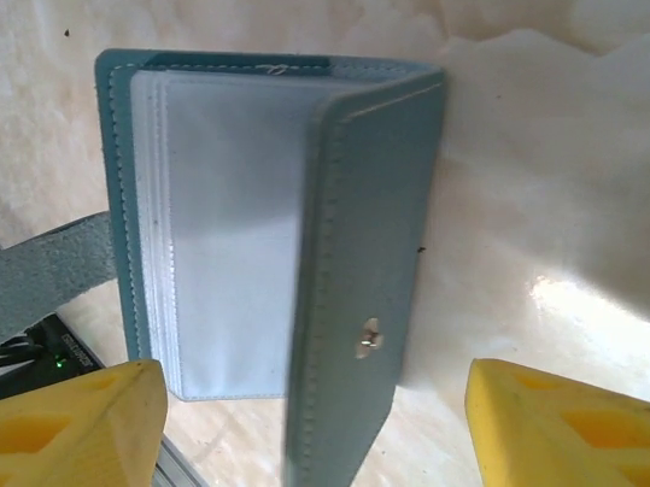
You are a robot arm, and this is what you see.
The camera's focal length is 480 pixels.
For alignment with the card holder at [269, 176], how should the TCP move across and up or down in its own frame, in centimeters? Left by 1.1 centimeters, up by 3.0 centimeters.
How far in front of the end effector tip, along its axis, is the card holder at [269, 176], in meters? About 0.034 meters.
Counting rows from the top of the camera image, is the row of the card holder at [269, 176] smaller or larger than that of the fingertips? Smaller.
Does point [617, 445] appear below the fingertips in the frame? Yes.
